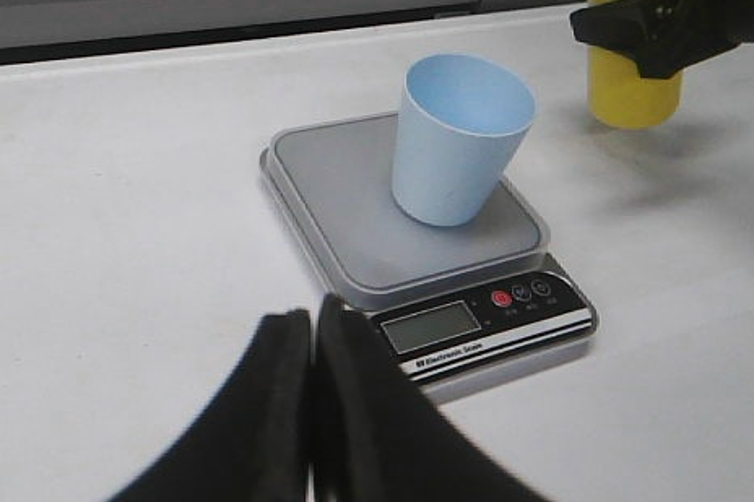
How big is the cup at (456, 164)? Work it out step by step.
Physical size ≈ 10.0 cm
Opposite edges: (445, 224), (478, 57)
Size in the image = √((478 − 445)² + (224 − 57)²) = 170 px
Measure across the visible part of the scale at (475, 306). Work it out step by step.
Physical size ≈ 20.8 cm
Opposite edges: (316, 125), (541, 368)
Size in the image = √((541 − 316)² + (368 − 125)²) = 331 px
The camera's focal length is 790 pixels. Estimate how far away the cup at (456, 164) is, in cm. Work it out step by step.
Depth = focal length × physical size ÷ size in the image = 790 × 10.0 ÷ 170 = 46.5 cm
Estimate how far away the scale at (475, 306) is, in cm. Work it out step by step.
Depth = focal length × physical size ÷ size in the image = 790 × 20.8 ÷ 331 = 49.6 cm
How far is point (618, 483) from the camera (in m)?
0.41
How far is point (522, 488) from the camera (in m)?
0.07
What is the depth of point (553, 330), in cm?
45.5
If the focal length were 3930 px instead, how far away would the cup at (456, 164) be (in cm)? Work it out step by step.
Depth = focal length × physical size ÷ size in the image = 3930 × 10.0 ÷ 170 = 231.2 cm
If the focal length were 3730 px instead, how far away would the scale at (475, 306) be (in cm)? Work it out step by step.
Depth = focal length × physical size ÷ size in the image = 3730 × 20.8 ÷ 331 = 234.4 cm
